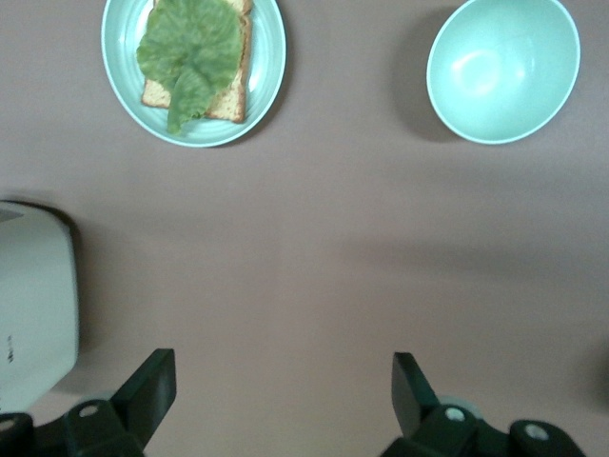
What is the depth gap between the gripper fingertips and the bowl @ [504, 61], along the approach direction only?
22.9 centimetres
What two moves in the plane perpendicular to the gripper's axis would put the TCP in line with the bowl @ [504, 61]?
right: 21.1 centimetres, then up: 21.8 centimetres
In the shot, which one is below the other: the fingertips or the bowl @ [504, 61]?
the fingertips
